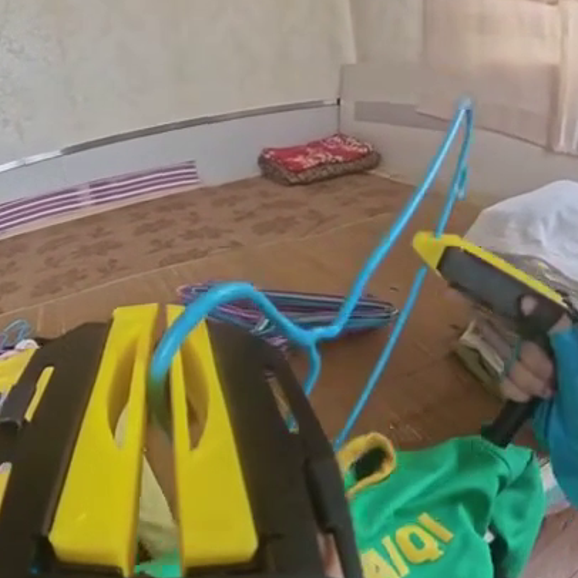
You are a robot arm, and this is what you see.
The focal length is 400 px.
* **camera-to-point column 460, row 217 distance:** 1.41 meters.
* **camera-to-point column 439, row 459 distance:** 0.49 meters.
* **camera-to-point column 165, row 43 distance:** 1.69 meters.
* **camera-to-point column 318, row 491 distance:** 0.07 meters.
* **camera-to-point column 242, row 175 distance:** 2.11 meters.
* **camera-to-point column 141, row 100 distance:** 1.73 meters.
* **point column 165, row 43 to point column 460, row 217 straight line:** 1.52 meters.
